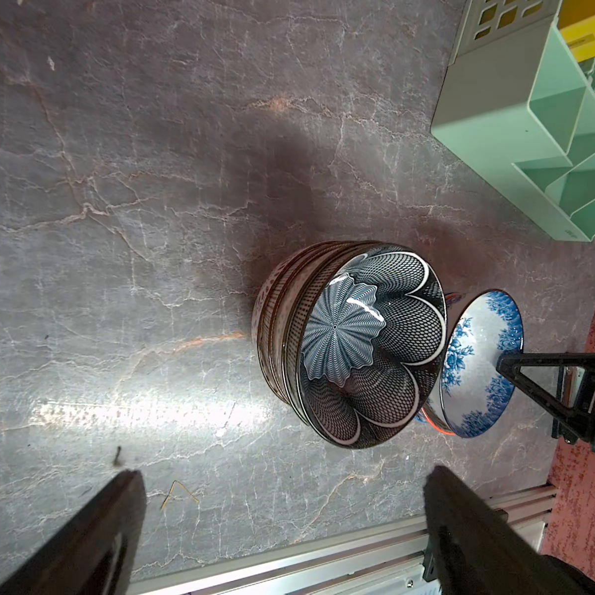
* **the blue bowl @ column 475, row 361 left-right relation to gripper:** Right.
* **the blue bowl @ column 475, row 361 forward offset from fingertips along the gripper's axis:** 20.0 centimeters.
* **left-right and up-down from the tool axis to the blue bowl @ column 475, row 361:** Right by 18.8 centimeters, then down by 11.2 centimeters.
